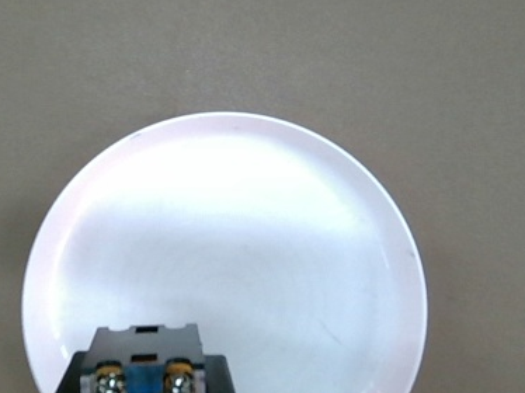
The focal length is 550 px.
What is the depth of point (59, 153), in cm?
26.9
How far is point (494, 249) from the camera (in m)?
0.26
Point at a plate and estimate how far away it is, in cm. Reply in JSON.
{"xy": [235, 223], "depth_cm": 25.8}
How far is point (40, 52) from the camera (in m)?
0.27
